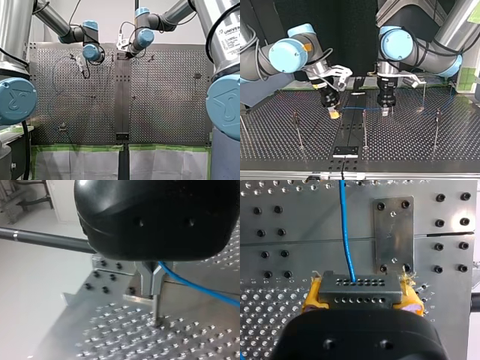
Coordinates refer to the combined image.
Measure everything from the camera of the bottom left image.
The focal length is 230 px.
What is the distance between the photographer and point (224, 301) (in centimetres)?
31.9

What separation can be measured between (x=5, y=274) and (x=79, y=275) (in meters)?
0.477

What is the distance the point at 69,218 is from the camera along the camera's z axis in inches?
73.65

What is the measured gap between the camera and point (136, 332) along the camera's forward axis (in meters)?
0.295

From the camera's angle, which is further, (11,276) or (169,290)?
(11,276)

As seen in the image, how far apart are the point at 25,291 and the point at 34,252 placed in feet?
1.244

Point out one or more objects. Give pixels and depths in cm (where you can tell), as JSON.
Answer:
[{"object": "thin post", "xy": [156, 311], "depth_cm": 28.7}, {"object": "cable", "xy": [215, 294]}]

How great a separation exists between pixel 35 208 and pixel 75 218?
554 millimetres

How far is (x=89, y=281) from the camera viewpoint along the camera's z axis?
0.379 meters

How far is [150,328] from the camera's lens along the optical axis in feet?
0.971

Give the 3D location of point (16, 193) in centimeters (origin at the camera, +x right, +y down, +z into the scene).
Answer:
(-86.0, -63.6, 198.4)

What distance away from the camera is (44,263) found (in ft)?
5.080

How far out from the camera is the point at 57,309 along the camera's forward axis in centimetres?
125.6

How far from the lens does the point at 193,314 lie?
0.308m

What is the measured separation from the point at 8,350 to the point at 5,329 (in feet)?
0.423

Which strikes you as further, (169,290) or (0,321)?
(0,321)

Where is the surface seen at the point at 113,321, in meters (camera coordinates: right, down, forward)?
(-0.009, 0.070, 0.311)

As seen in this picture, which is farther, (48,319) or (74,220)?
(74,220)
